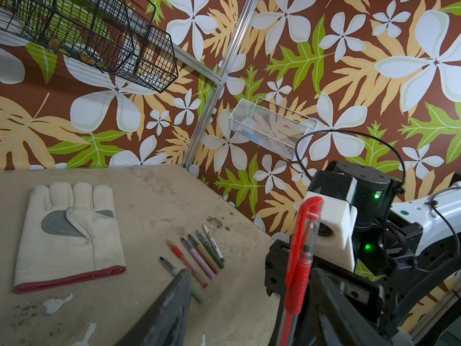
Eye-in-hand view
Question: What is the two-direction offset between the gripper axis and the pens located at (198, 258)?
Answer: left by 4.6 in; down by 11.0 in

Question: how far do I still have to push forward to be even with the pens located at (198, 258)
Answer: 10.0 in

